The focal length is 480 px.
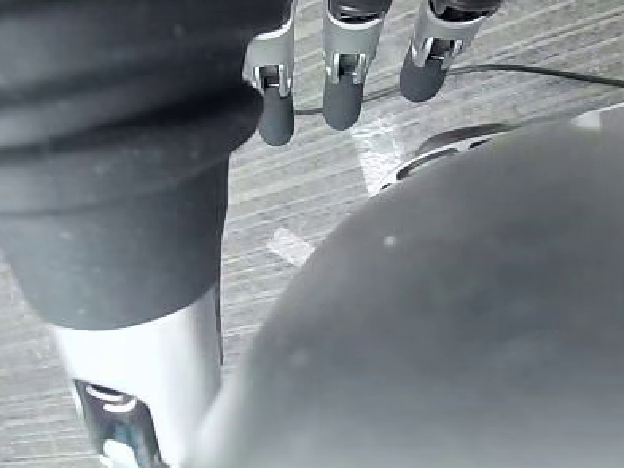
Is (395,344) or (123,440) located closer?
(123,440)

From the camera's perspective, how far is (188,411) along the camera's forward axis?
0.067 metres

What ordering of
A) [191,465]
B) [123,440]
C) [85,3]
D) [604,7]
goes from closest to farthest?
1. [85,3]
2. [123,440]
3. [191,465]
4. [604,7]

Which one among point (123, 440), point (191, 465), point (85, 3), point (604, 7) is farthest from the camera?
point (604, 7)

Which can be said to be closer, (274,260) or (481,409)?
(481,409)

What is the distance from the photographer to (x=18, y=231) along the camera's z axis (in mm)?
49

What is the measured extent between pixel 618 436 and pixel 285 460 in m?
0.062

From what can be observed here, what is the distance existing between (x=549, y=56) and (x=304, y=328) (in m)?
0.608

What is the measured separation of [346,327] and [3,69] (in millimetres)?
99

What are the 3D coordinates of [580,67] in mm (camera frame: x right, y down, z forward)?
(301, -187, 617)

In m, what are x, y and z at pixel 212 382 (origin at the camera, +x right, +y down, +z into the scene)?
(-0.015, 0.022, 0.068)

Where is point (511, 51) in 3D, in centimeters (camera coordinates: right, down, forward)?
(23.1, -21.2, 62.7)

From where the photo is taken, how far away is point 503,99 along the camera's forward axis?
65.4 cm

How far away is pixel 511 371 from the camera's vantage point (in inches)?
4.28

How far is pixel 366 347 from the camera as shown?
0.118 m

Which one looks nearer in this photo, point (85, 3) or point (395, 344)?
point (85, 3)

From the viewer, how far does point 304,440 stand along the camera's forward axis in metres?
0.098

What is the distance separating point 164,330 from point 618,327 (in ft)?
0.348

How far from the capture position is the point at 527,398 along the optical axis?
0.103 m

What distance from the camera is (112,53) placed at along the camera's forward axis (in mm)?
45

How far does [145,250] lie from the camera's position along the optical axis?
0.053 meters

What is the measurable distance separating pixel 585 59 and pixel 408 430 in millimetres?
635

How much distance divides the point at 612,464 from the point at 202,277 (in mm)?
81
